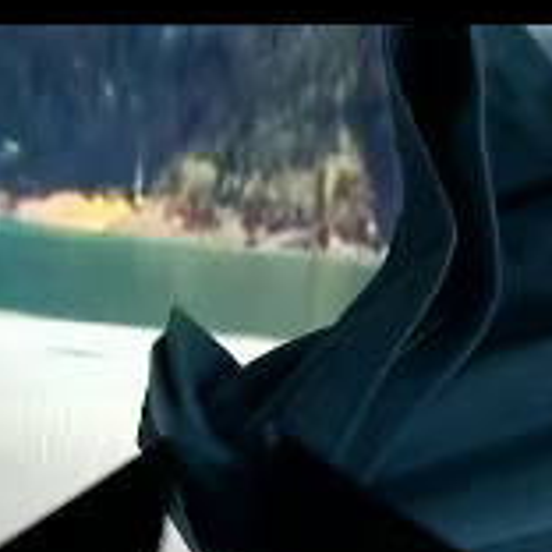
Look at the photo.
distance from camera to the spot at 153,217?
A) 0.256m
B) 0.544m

A

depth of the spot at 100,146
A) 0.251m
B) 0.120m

A

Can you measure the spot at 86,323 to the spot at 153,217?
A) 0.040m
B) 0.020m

A

